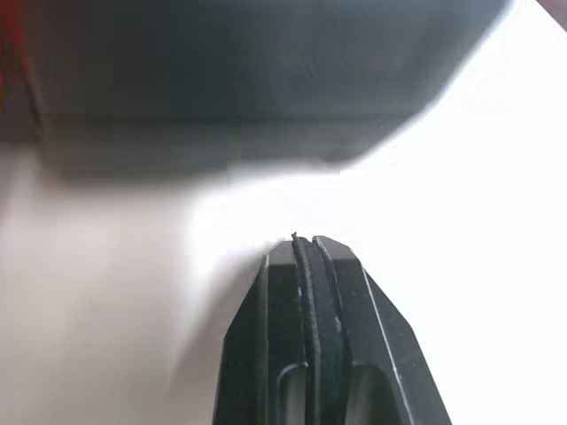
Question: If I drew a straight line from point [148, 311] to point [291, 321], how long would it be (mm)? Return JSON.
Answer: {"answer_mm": 38}

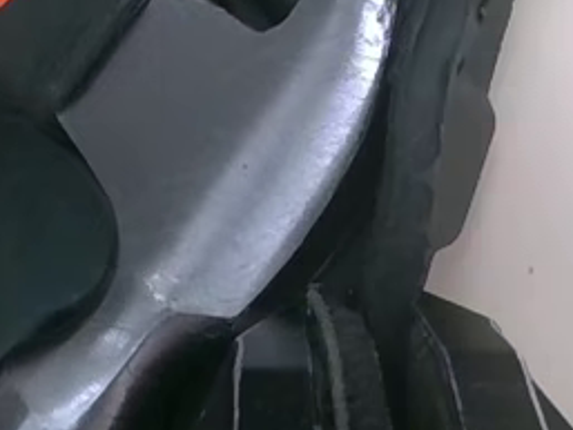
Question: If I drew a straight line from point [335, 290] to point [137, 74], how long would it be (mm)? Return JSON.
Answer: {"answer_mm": 34}

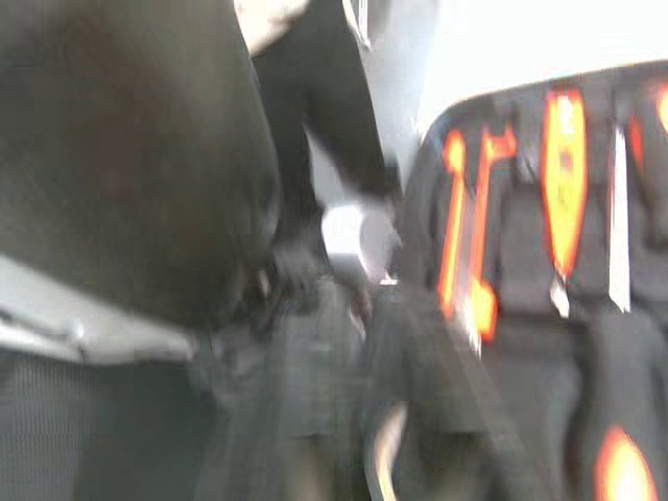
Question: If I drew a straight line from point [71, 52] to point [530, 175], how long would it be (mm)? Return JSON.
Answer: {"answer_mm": 191}

